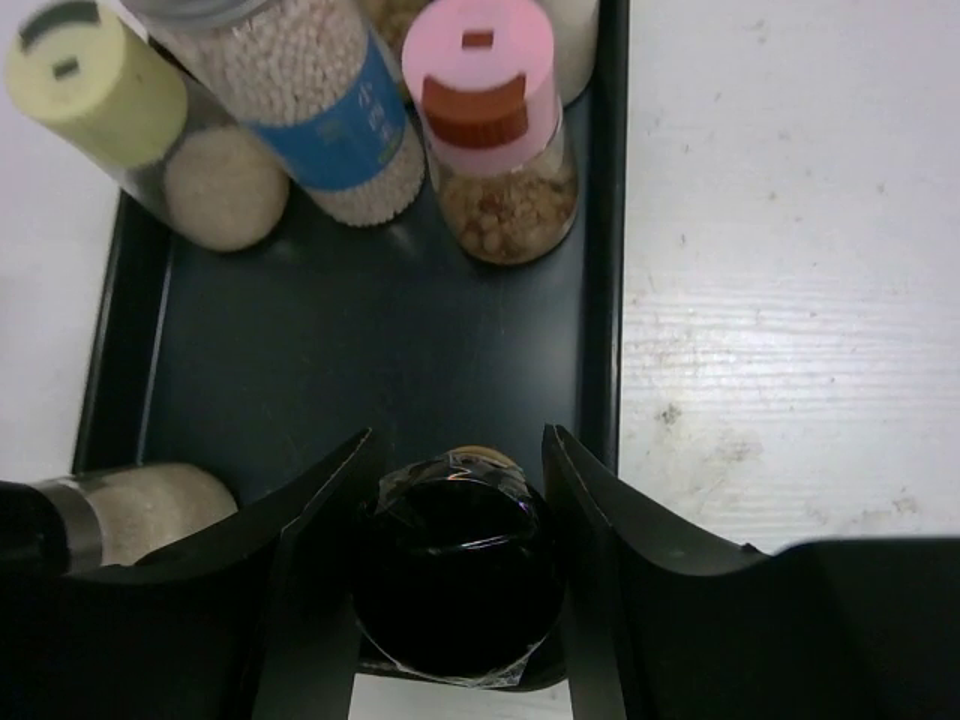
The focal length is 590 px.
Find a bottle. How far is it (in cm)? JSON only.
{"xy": [477, 56], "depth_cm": 17.2}
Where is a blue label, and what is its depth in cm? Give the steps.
Location: (335, 150)
Edges: (288, 168), (395, 88)
Size in the image = sqrt((395 - 288)^2 + (168 - 88)^2) = 134 px
True size ≈ 5.2 cm
Depth = focal length * true size / size in the image = 590 * 5.2 / 134 = 22.9 cm
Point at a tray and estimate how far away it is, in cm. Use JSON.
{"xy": [242, 363], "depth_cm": 28.4}
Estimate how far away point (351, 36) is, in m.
0.192
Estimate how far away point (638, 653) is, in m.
0.062
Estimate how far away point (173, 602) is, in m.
0.050
